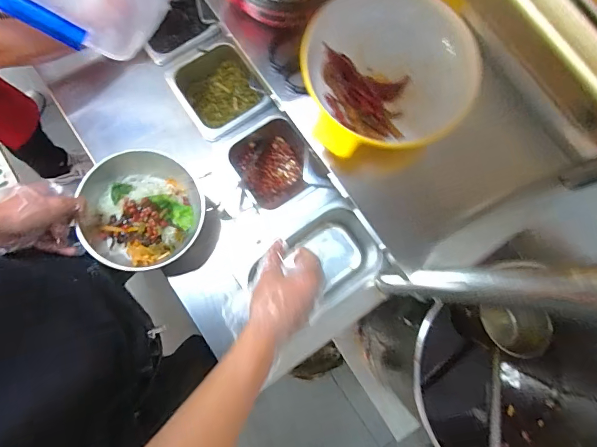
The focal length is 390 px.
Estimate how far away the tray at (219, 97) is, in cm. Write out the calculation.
Edges: (196, 53), (243, 125)
True span ~ 17.6 cm
Span in the image = sqrt((243 - 196)**2 + (125 - 53)**2) = 86 px
Distance = focal length * true span / span in the image = 390 * 17.6 / 86 = 79.8 cm
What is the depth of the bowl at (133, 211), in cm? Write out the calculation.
Edges: (80, 215), (205, 215)
True span ~ 20.2 cm
Span in the image = 205 - 80 = 125 px
Distance = focal length * true span / span in the image = 390 * 20.2 / 125 = 63.0 cm
